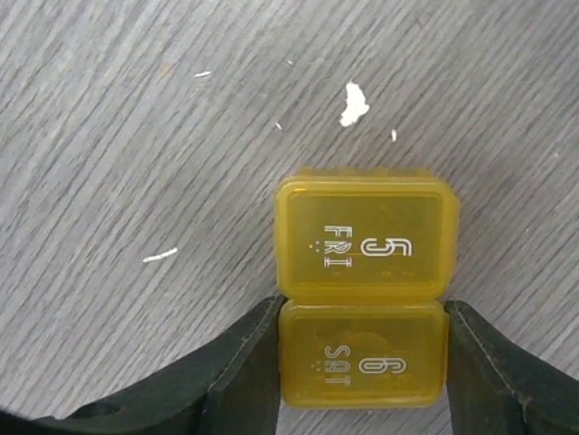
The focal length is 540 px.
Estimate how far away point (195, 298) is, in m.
0.149
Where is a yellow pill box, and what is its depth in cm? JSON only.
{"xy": [362, 355], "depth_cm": 12.7}
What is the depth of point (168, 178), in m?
0.138
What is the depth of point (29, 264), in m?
0.143
